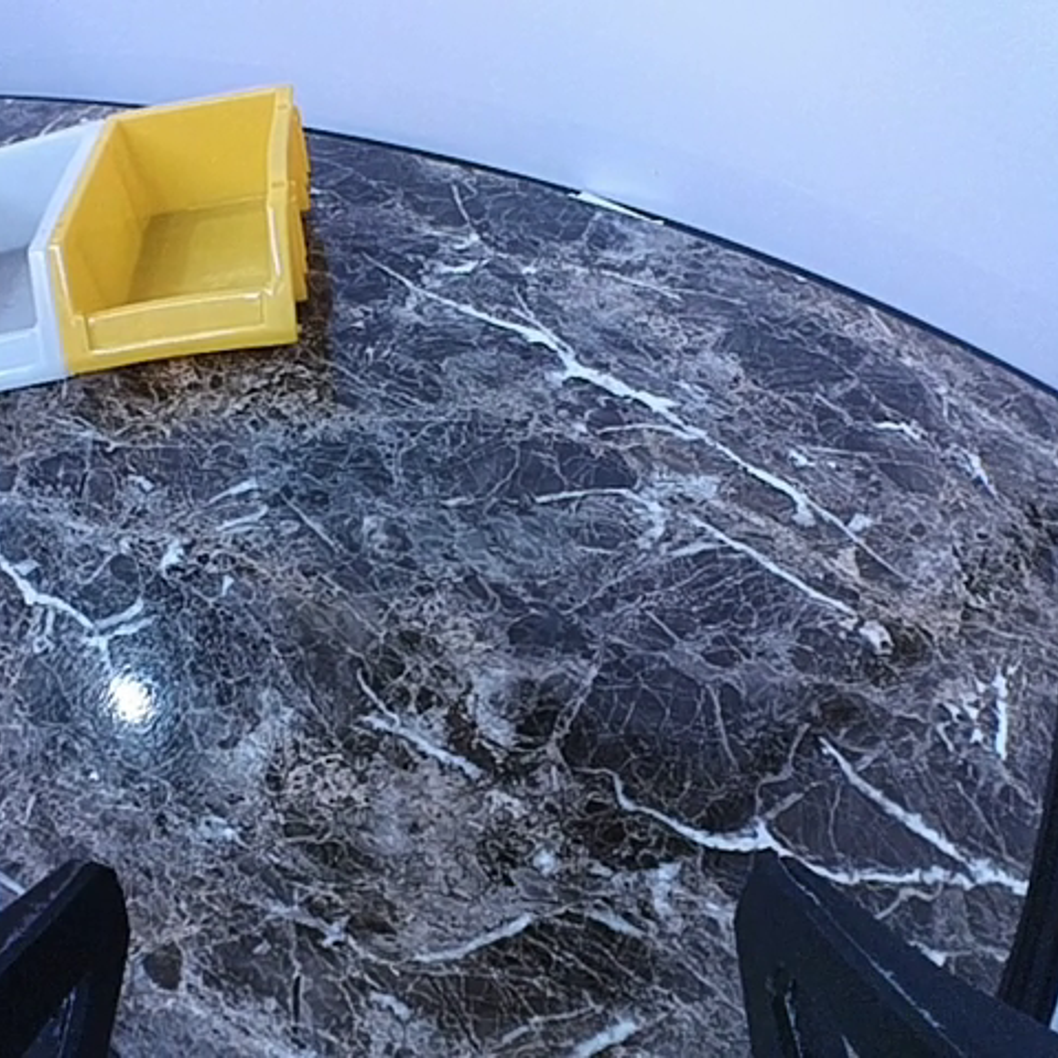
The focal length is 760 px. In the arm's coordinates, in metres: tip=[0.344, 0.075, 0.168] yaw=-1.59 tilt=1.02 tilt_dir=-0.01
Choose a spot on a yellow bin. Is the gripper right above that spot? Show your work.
Yellow bin: pixel (175, 252)
Going straight down, the gripper lands at: (443, 944)
Error right in the image ≈ -0.159 m
Error up in the image ≈ 0.369 m
Image right, in the arm's axes = (cos(yaw), sin(yaw)) = (cos(-1.59), sin(-1.59)) = (-0.019, -1.000)
Image up, in the arm's axes = (-sin(yaw), cos(yaw)) = (1.000, -0.019)
Move = error right × image right + error up × image up = -0.159 × (-0.019, -1.000) + 0.369 × (1.000, -0.019) = (0.372, 0.152) m
Target = tip + move = (0.344, 0.075) + (0.372, 0.152) = (0.716, 0.227) m
Distance to move = √(0.372² + 0.152²) = 0.402 m
Lined up (within 0.02 m)? 0.402 ≥ 0.02, so no
